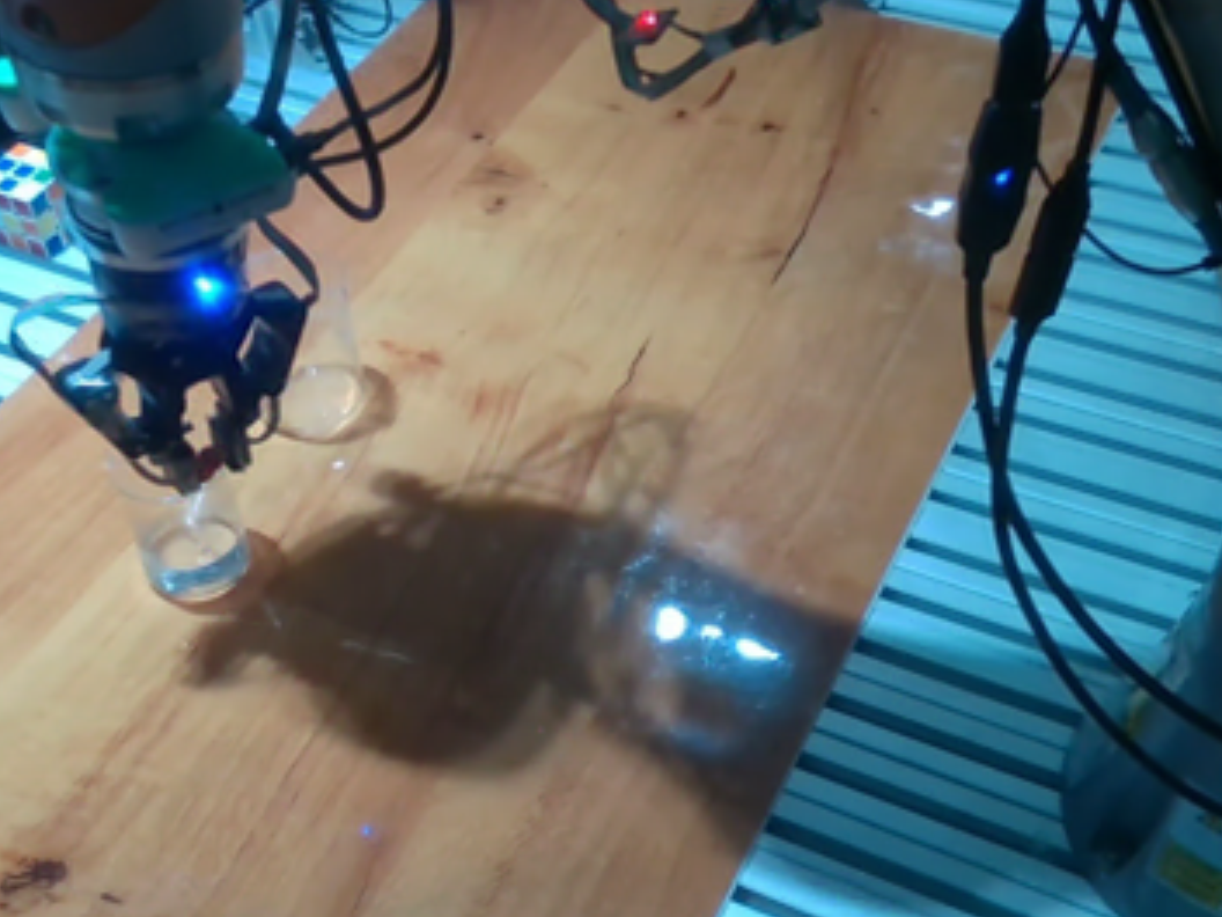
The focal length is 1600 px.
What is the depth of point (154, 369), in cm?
81.8
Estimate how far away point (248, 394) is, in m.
0.869
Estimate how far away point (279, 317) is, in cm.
85.5
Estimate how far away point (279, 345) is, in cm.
86.0
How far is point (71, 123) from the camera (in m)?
0.684
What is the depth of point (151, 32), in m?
0.647
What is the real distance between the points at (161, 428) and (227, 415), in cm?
4.7
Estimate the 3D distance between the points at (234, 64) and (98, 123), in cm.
6.4
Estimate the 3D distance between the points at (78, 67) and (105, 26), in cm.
2.7
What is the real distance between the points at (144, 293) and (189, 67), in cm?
13.0
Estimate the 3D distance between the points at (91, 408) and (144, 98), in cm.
19.1
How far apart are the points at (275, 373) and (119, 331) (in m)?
0.103
